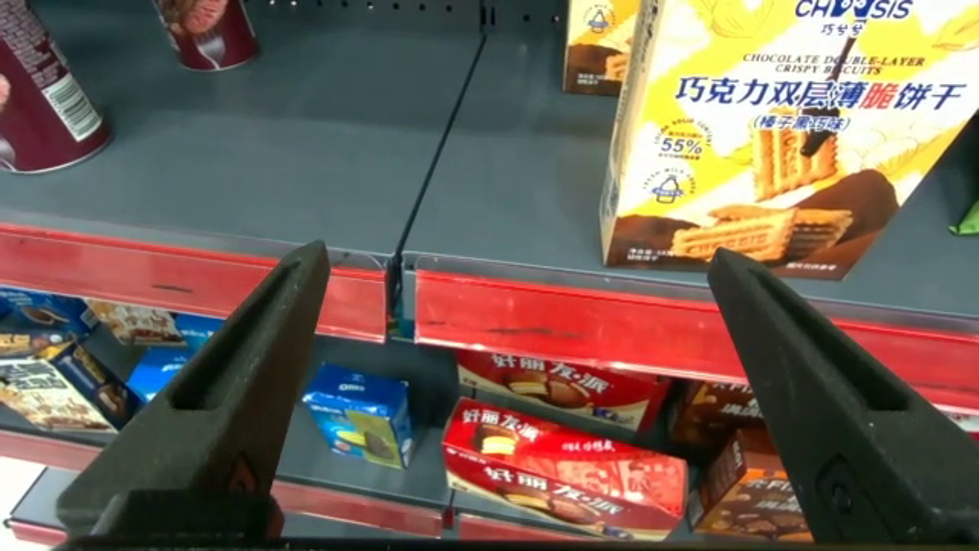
Next: the red pack @ (566, 459) or the yellow-and-brown biscuit box, which is closer to the camera? Answer in a sentence.
That's the yellow-and-brown biscuit box.
The length of the red pack @ (566, 459) is what? Tell me briefly.
24.3 centimeters end to end.
Let me know the depth of the blue pack @ (360, 420). Tell me briefly.
Around 54.7 centimeters.
